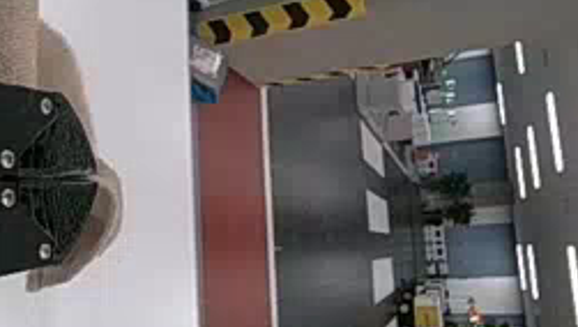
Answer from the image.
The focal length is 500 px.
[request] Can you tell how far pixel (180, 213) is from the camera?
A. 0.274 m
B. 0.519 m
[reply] B
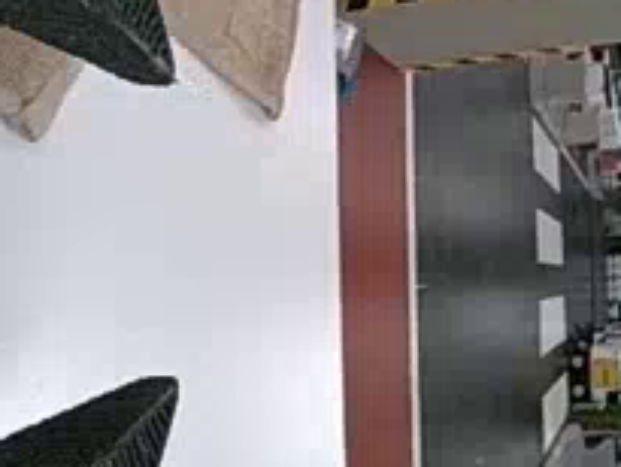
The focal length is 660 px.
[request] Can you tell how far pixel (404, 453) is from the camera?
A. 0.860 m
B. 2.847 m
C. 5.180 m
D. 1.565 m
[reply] B
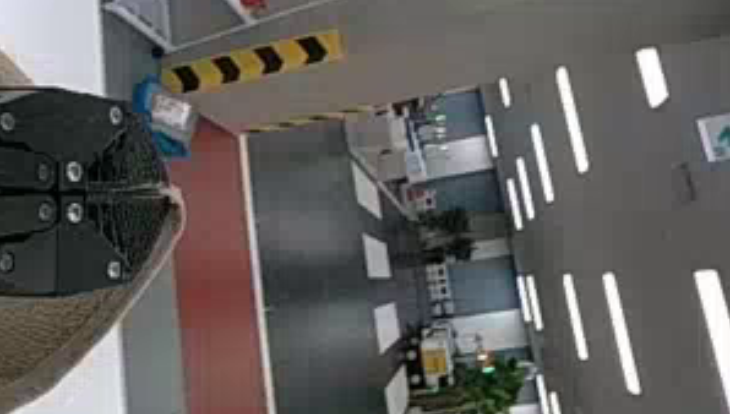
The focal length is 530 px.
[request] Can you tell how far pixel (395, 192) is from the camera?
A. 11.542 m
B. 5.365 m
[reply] A
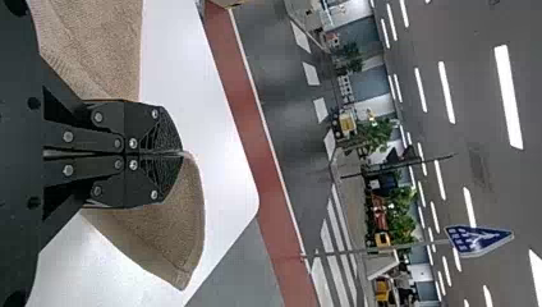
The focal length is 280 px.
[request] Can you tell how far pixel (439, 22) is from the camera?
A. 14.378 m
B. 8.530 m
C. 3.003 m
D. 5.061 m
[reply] D
